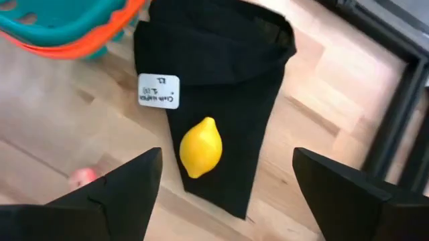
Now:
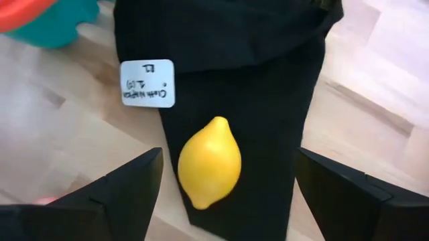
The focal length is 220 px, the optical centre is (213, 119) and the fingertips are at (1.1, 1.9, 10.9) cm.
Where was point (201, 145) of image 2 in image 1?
[196, 136]
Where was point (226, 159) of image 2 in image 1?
[213, 146]
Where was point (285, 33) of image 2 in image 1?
[257, 62]
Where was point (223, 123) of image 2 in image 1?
[211, 122]
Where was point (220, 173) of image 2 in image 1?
[208, 154]
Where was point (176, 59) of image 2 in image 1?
[181, 75]
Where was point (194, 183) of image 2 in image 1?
[190, 160]
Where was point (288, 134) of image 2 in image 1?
[255, 131]
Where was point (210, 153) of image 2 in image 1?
[202, 141]
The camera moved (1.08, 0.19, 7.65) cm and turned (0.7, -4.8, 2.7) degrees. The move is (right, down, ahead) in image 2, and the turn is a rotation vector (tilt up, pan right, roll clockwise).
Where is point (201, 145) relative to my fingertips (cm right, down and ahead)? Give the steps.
Same point in image 1: (196, 136)
Lens distortion: small
Without the rotation = (196, 136) rotated by (-0.7, 4.8, -2.7) degrees = (215, 139)
Disparity in x = 215 - 201 = 14 px
Pixels from centre = 215 - 213 = 2 px
Depth = (focal length * move right - pixels from centre * move ahead) / disparity = (220 * 1.08 - 2 * 7.65) / 14 = (237.6 - 15.3) / 14 = 222.3 / 14 = 15.9 cm
Right of the camera = (x - centre x) * depth / focal length = (201 - 213) * 15.9 / 220 = -0.9 cm
Down from the camera = (y - centre y) * depth / focal length = (145 - 119) * 15.9 / 220 = 1.9 cm
From the fingertips = (right, down, depth) - fingertips = (-0.9, 1.9, 15.9) - (1.1, 1.9, 10.9) = (-2.0, 0.0, 5.0) cm
Between the fingers? no
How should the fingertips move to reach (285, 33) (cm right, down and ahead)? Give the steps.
Same point in image 1: (257, 62)
Lens distortion: small
Without the rotation = (257, 62) rotated by (-0.7, 4.8, -2.7) degrees = (274, 61)
Disparity in y = 61 - 33 = 28 px
Pixels from centre = 61 - 119 = -58 px
Depth = (focal length * move down - pixels from centre * move ahead) / disparity = (220 * 0.19 - (-58) * 7.65) / 28 = (41.8 - (-443.7)) / 28 = 485.5 / 28 = 17.3 cm
Right of the camera = (x - centre x) * depth / focal length = (285 - 213) * 17.3 / 220 = 5.7 cm
Down from the camera = (y - centre y) * depth / focal length = (33 - 119) * 17.3 / 220 = -6.8 cm
From the fingertips = (right, down, depth) - fingertips = (5.7, -6.8, 17.3) - (1.1, 1.9, 10.9) = (4.6, -8.7, 6.4) cm
Between the fingers? no
